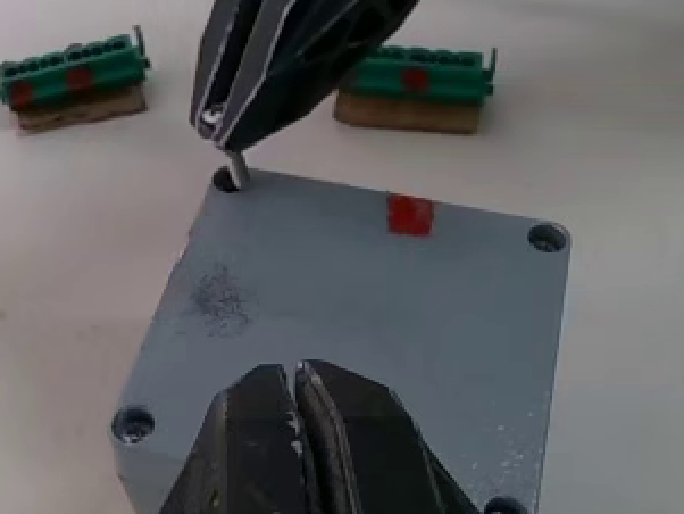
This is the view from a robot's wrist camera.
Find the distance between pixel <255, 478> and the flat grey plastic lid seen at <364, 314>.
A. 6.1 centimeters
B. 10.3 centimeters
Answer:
B
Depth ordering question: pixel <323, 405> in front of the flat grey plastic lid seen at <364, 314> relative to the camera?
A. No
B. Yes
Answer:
B
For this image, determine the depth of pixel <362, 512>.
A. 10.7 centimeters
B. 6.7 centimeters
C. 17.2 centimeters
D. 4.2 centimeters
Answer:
B
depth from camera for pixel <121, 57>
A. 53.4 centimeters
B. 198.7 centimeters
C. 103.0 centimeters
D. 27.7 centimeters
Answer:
D
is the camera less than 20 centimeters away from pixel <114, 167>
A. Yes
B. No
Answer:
B
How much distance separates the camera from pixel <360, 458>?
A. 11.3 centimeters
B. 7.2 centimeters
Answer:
B
